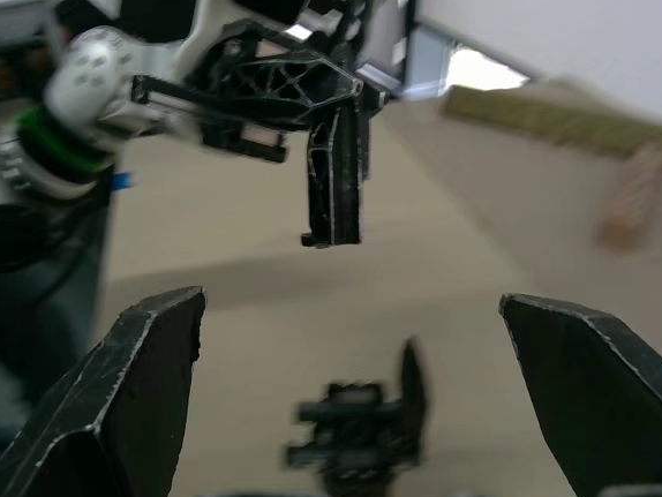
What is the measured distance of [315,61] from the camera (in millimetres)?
173

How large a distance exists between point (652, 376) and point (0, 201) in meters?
0.346

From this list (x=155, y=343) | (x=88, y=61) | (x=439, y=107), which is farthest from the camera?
(x=439, y=107)

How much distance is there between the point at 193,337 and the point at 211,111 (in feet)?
0.467

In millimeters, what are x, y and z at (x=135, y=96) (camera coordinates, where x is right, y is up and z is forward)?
(-85, 66, 197)

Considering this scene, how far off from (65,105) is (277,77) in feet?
0.557

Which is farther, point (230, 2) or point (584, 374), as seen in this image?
point (230, 2)

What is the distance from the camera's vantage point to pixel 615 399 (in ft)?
0.220

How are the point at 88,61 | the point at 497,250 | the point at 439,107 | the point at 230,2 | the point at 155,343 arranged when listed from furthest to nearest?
the point at 439,107
the point at 497,250
the point at 88,61
the point at 230,2
the point at 155,343

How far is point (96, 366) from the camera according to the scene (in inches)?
2.53

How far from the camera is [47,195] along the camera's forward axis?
305mm

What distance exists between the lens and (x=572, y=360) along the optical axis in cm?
7.7

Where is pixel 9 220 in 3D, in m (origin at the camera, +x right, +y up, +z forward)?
(-0.215, 0.018, 0.299)

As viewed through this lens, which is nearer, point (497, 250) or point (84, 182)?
point (84, 182)

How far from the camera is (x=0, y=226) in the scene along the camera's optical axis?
29.9 centimetres

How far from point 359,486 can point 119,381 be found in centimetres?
21.6

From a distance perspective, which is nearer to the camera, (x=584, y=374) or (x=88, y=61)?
(x=584, y=374)

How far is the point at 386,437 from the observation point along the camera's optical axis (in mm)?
241

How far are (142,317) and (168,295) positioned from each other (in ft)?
0.056

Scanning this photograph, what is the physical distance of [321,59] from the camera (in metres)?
0.172

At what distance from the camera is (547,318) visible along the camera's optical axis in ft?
0.278

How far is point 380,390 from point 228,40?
195 mm

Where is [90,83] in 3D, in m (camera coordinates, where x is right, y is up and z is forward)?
(-0.144, 0.099, 0.269)
